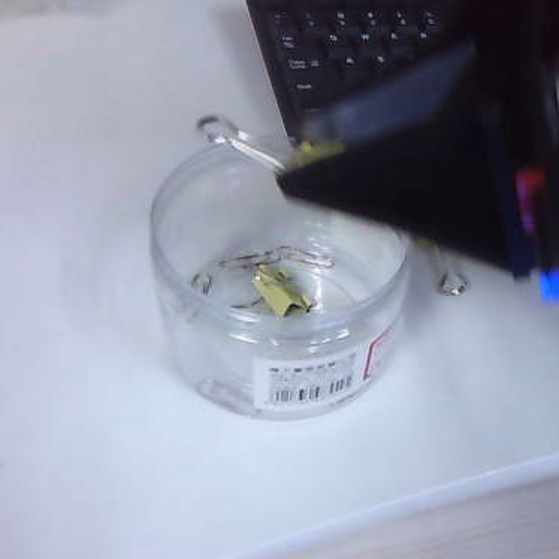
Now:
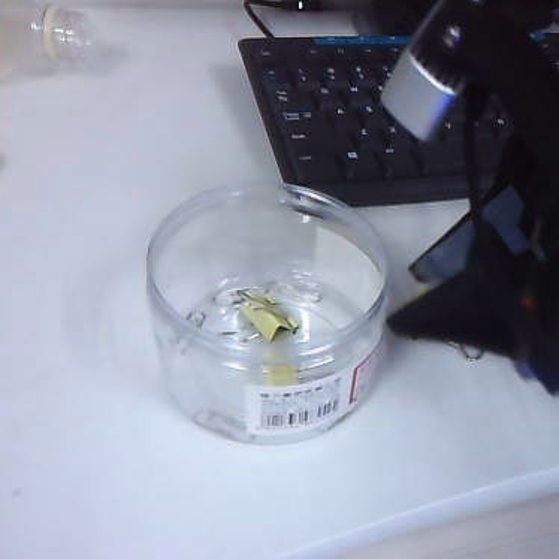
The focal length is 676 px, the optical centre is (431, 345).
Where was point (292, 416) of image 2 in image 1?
[302, 392]
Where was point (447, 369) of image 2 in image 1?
[465, 345]
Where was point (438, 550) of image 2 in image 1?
[446, 531]
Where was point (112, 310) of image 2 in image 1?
[108, 270]
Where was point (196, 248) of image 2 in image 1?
[199, 208]
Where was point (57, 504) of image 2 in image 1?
[49, 478]
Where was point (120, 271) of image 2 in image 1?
[116, 228]
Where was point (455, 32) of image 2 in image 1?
moved
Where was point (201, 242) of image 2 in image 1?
[204, 202]
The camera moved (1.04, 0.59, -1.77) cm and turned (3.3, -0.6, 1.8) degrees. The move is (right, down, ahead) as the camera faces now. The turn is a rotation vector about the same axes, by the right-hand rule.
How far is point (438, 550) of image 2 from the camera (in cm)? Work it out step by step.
Match in image 1: (446, 531)
Lens distortion: small
With the camera's turn undone = (446, 531) rotated by (-3.3, 0.6, -1.8) degrees = (460, 573)
Shift in y = 573 - 550 = 23 px
Pixels from centre = 573 - 345 = 228 px
Depth = (focal length * move down - pixels from centre * move ahead) / shift = (676 * 0.59 - 228 * (-1.77)) / 23 = (398.84 - (-403.56)) / 23 = 802.4 / 23 = 34.9 cm
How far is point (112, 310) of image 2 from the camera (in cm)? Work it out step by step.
Match in image 1: (108, 270)
Lens distortion: small
With the camera's turn undone = (108, 270) rotated by (-3.3, 0.6, -1.8) degrees = (116, 319)
Shift in y = 319 - 310 = 9 px, too small to triangulate
Estimated depth: about 33.3 cm
